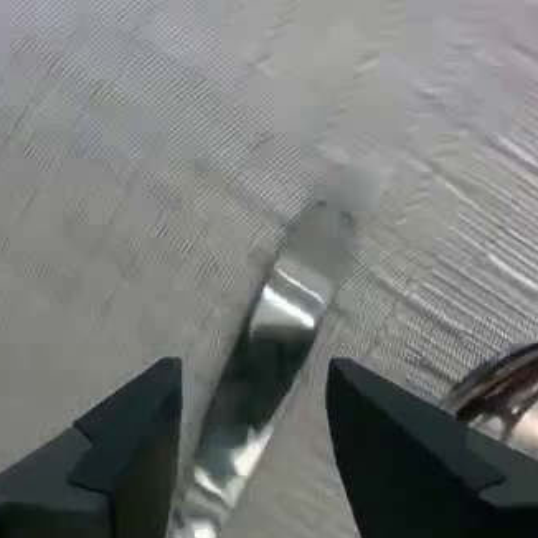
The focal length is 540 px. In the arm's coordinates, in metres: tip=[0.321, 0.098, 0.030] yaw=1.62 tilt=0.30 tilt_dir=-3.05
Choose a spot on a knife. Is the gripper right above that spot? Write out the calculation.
Knife: at (261, 388)
Where the gripper would land: (260, 357)
Error right in the picture: about 0.001 m
Error up in the picture: about -0.009 m
Picture right, in the arm's axes = (cos(yaw), sin(yaw)) = (cos(1.62), sin(1.62)) = (-0.049, 0.999)
Picture up, in the arm's axes = (-sin(yaw), cos(yaw)) = (-0.999, -0.049)
Move = error right * picture right + error up * picture up = 0.001 * (-0.049, 0.999) + (-0.009) * (-0.999, -0.049) = (0.009, 0.001) m
Goal = tip + move = (0.321, 0.098) + (0.009, 0.001) = (0.330, 0.099) m
Distance to move = sqrt(0.009^2 + 0.001^2) = 0.009 m
Lined up (within 0.02 m)? 0.009 < 0.02, so yes
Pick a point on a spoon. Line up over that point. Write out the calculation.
Spoon: at (527, 396)
Where the gripper would land: (260, 357)
Error right in the picture: about 0.064 m
Error up in the picture: about -0.006 m
Picture right, in the arm's axes = (cos(yaw), sin(yaw)) = (cos(1.62), sin(1.62)) = (-0.049, 0.999)
Picture up, in the arm's axes = (-sin(yaw), cos(yaw)) = (-0.999, -0.049)
Move = error right * picture right + error up * picture up = 0.064 * (-0.049, 0.999) + (-0.006) * (-0.999, -0.049) = (0.003, 0.064) m
Goal = tip + move = (0.321, 0.098) + (0.003, 0.064) = (0.324, 0.162) m
Distance to move = sqrt(0.003^2 + 0.064^2) = 0.064 m
Lined up before moving (within 0.02 m)? 0.064 >= 0.02, so no
